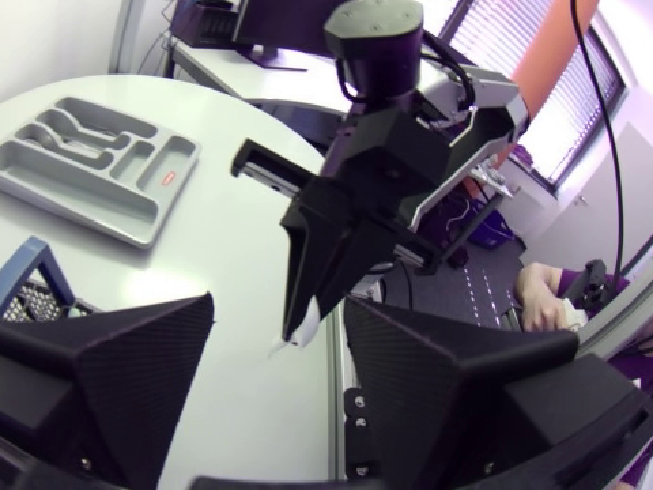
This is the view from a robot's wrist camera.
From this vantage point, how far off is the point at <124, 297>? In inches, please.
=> 13.0 inches
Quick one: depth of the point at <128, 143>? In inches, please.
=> 17.8 inches
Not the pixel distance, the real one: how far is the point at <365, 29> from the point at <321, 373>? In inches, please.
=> 15.7 inches
